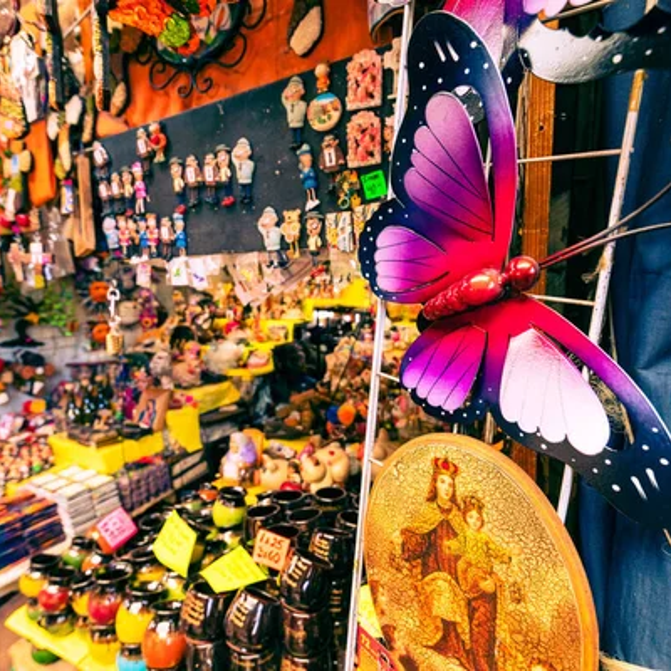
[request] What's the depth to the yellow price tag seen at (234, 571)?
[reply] Estimated at 65.6 cm.
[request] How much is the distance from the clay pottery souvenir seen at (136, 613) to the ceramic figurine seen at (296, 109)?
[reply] About 65.3 cm, straight-line.
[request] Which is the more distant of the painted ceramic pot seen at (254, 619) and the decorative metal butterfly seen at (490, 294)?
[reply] It would be the painted ceramic pot.
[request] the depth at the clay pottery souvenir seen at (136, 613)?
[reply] About 68.0 cm.
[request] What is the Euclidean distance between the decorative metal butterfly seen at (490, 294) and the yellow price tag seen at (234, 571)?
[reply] Roughly 48.0 cm in a straight line.
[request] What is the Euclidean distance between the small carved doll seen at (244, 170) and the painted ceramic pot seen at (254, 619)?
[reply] I get 56.6 cm.
